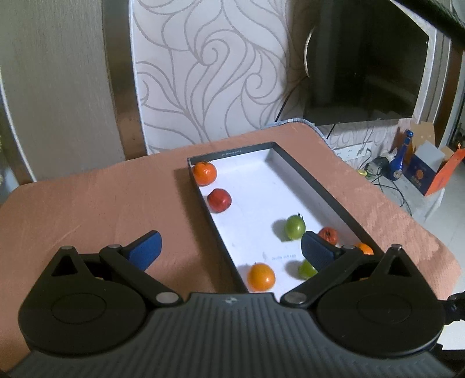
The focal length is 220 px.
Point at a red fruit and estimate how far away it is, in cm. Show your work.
Position in the image: (218, 200)
Edge pixels: (214, 189), (224, 210)
Size in pixels = sqrt((224 - 214)**2 + (210 - 189)**2) = 23 px
Actual size ~ 3.3 cm
Distance from the camera = focal length * actual size / size in pixels = 220 * 3.3 / 23 = 31.6 cm
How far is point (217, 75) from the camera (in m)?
0.511
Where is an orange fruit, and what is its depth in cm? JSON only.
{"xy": [260, 277], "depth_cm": 21.1}
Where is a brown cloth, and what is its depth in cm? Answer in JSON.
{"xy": [92, 210], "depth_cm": 31.3}
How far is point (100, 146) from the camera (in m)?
0.436
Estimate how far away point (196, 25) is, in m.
0.409
